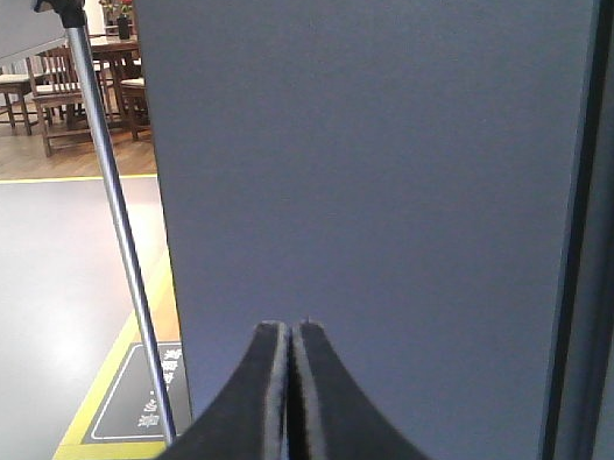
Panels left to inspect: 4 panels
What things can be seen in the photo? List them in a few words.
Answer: Grey panel, metal pole, wooden chairs, floor, black gripper
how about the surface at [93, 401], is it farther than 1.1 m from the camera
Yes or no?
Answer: yes
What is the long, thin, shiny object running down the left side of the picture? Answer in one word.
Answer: Pole
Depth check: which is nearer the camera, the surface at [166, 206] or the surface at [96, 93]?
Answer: the surface at [166, 206]
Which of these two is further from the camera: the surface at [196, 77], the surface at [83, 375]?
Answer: the surface at [83, 375]
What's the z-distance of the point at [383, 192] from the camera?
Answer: 0.538 m
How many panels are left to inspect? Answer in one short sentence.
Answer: There are 4 panels left to inspect.
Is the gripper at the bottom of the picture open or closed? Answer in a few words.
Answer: It looks closed.
